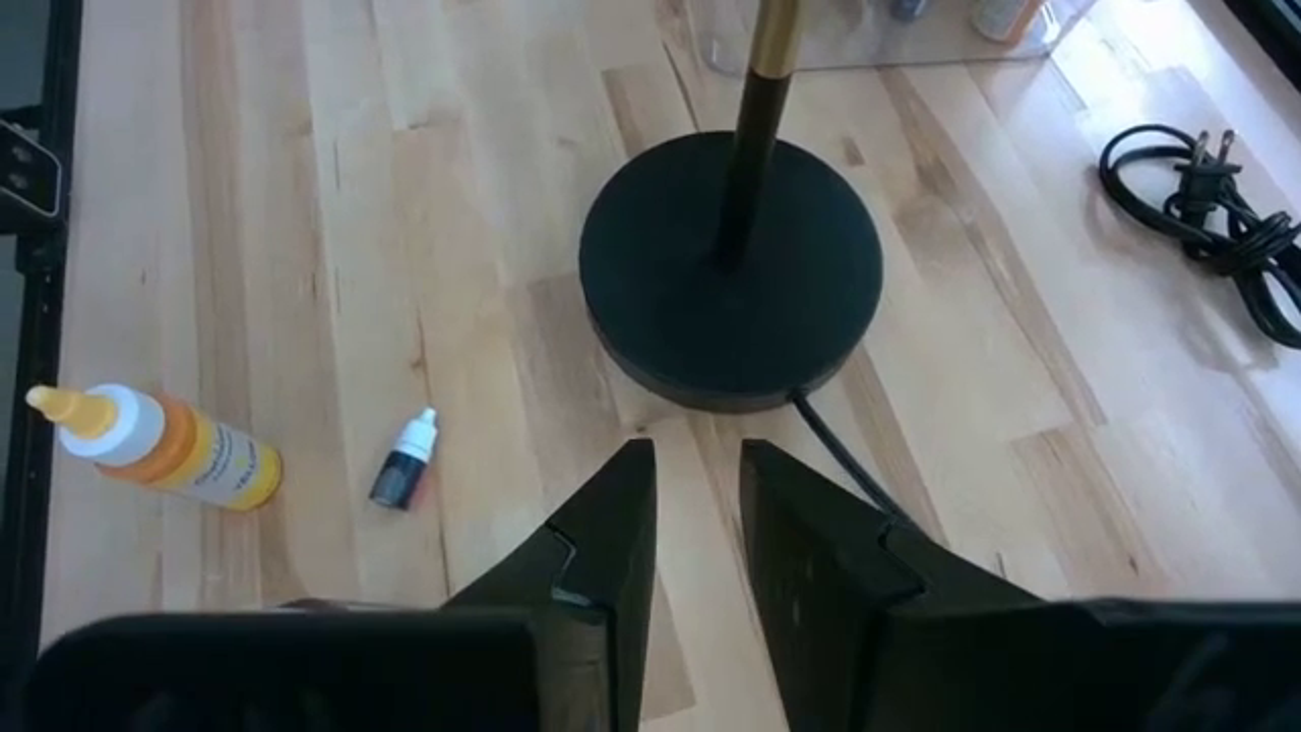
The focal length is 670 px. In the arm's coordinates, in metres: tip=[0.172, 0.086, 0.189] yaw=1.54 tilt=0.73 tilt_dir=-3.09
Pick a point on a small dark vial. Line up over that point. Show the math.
Small dark vial: pixel (403, 466)
Spot straight below the gripper: (706, 567)
Gap right in the picture ≈ -0.136 m
Gap up in the picture ≈ 0.043 m
Picture right, in the arm's axes = (cos(yaw), sin(yaw)) = (cos(1.54), sin(1.54)) = (0.031, 1.000)
Picture up, in the arm's axes = (-sin(yaw), cos(yaw)) = (-1.000, 0.031)
Move = gap right × picture right + gap up × picture up = -0.136 × (0.031, 1.000) + 0.043 × (-1.000, 0.031) = (-0.047, -0.135) m
Goal = tip + move = (0.172, 0.086) + (-0.047, -0.135) = (0.125, -0.049) m
Length of the move = √((-0.047)² + (-0.135)²) = 0.143 m
Already lined up (within 0.02 m)? 0.143 ≥ 0.02, so no
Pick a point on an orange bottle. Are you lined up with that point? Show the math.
Orange bottle: pixel (165, 448)
Spot straight below the gripper: (706, 567)
Gap right in the picture ≈ -0.201 m
Gap up in the picture ≈ 0.036 m
Picture right, in the arm's axes = (cos(yaw), sin(yaw)) = (cos(1.54), sin(1.54)) = (0.031, 1.000)
Picture up, in the arm's axes = (-sin(yaw), cos(yaw)) = (-1.000, 0.031)
Move = gap right × picture right + gap up × picture up = -0.201 × (0.031, 1.000) + 0.036 × (-1.000, 0.031) = (-0.042, -0.200) m
Goal = tip + move = (0.172, 0.086) + (-0.042, -0.200) = (0.130, -0.114) m
Length of the move = √((-0.042)² + (-0.200)²) = 0.204 m
Lined up (within 0.02 m)? 0.204 ≥ 0.02, so no
